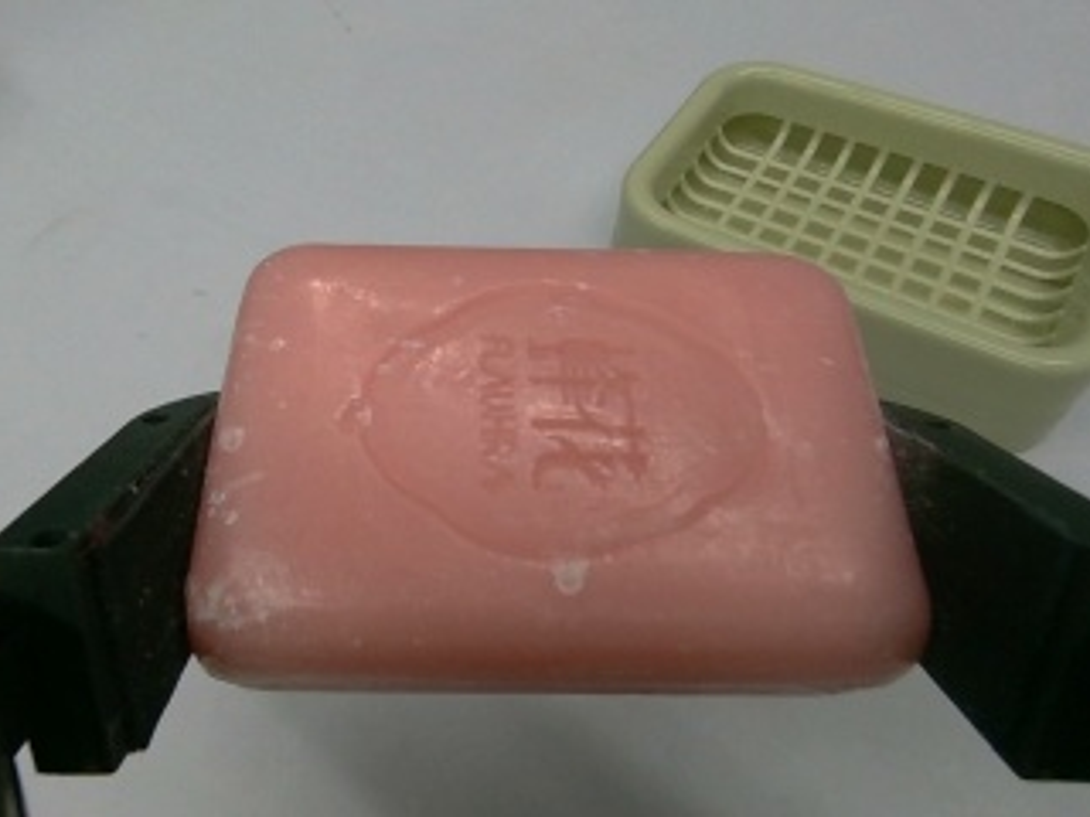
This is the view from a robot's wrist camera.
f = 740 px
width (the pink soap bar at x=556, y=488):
0.05 m
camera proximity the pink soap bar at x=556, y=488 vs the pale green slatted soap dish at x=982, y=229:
the pink soap bar
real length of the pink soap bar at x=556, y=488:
0.07 m
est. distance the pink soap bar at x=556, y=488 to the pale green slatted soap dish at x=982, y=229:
0.19 m
